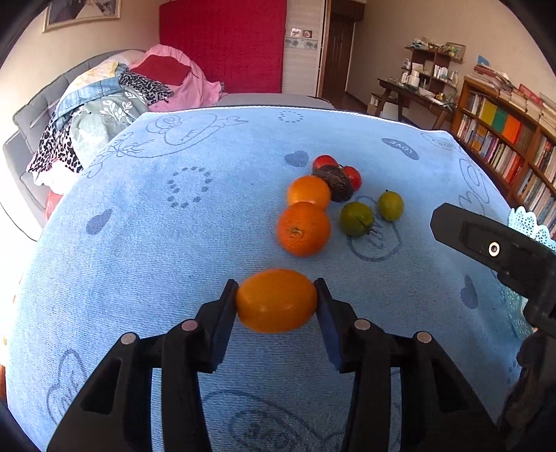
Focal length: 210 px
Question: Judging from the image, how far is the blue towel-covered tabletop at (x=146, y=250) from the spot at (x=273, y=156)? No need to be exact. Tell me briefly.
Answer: About 18cm.

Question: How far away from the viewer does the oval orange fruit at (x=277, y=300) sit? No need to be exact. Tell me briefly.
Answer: Looks like 10cm.

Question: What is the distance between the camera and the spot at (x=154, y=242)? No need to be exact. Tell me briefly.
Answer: 16cm.

